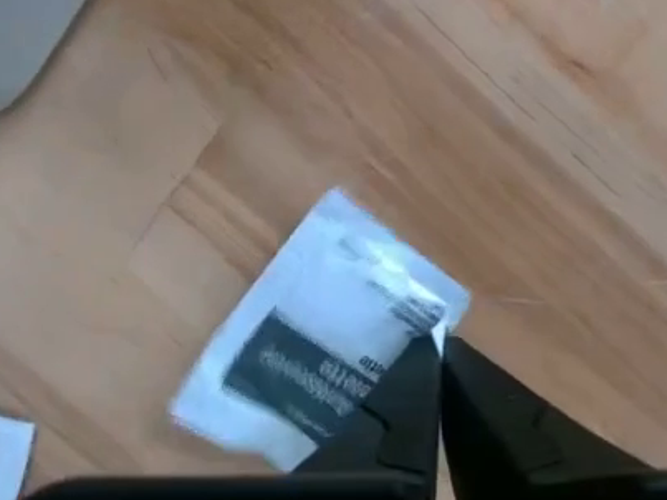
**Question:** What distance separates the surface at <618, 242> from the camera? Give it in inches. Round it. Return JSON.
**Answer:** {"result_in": 4}

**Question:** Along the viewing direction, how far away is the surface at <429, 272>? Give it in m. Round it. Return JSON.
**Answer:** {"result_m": 0.11}

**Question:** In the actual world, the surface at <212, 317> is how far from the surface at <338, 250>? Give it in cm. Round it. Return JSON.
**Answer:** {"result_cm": 3}

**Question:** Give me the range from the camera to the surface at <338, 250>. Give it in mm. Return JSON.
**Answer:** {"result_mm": 110}

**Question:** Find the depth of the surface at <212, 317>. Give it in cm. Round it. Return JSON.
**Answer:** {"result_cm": 12}

